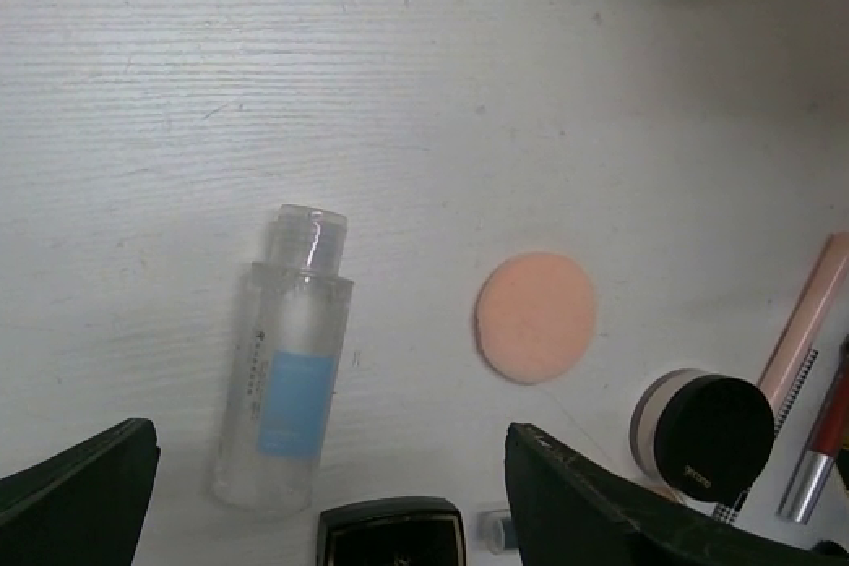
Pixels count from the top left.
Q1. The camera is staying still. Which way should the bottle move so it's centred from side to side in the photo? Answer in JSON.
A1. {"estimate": "right"}

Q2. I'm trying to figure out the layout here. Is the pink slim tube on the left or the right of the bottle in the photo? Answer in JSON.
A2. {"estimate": "right"}

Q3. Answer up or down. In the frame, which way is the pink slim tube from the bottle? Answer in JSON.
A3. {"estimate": "up"}

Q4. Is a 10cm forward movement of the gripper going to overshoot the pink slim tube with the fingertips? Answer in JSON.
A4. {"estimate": false}

